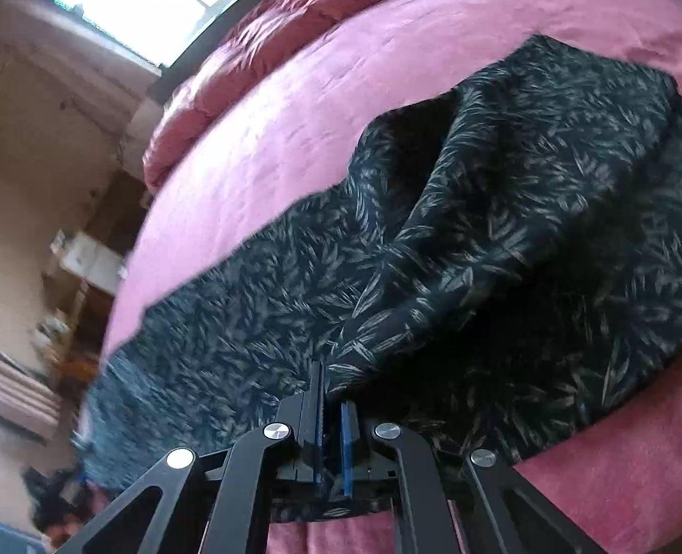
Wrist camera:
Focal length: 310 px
**How far from the camera would you say the spot at (133, 278) is?
(A) 258.2 cm
(B) 61.7 cm
(C) 126.2 cm**
B

**Distance from the spot at (229, 344) to the spot at (272, 433)?
(A) 10.3 cm
(B) 26.2 cm
(C) 16.4 cm**
C

**Based on this photo, what's the distance between the spot at (84, 347) and the spot at (133, 278)?
(A) 169.6 cm
(B) 116.8 cm**
B

**How much farther from the camera is the spot at (94, 317) than the spot at (229, 344)?
(A) 107.3 cm
(B) 449.3 cm
(C) 219.6 cm
(D) 52.5 cm**
A

**What's the depth to the spot at (84, 347)?
(A) 441.6 cm
(B) 122.8 cm
(C) 232.9 cm**
B

**camera to the spot at (578, 438) distance pls
(A) 16.0 cm
(B) 8.1 cm**
B

